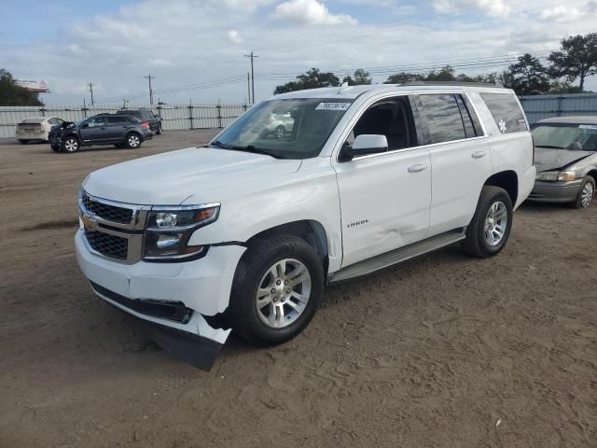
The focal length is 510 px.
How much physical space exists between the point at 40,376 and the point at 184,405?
3.73 ft

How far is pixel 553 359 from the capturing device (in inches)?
147

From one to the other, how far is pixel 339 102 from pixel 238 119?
125cm

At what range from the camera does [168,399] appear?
3.30 meters

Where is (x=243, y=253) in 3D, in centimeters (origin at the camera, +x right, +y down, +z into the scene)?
(-38, 21, 359)

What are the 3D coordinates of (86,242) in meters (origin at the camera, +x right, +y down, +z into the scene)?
(-1.67, 0.14, 4.03)

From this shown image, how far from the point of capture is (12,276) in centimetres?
554

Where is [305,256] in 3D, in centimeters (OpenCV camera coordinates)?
(5, 24, 387)

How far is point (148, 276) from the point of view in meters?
3.39

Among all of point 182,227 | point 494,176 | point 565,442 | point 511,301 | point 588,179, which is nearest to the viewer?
point 565,442

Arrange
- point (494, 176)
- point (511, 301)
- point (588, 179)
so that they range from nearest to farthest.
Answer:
point (511, 301) → point (494, 176) → point (588, 179)

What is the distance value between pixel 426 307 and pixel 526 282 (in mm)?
1353

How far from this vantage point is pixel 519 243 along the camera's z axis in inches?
268

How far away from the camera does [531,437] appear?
2891 mm

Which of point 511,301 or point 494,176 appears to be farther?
point 494,176

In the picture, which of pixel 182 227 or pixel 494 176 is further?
pixel 494 176

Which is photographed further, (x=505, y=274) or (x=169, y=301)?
(x=505, y=274)

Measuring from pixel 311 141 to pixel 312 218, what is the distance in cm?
78

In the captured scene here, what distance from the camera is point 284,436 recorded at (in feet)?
9.65

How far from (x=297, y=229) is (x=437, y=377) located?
1.49m

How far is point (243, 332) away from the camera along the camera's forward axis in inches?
145

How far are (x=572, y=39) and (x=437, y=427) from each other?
6442 centimetres

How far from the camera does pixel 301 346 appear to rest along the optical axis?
398 centimetres
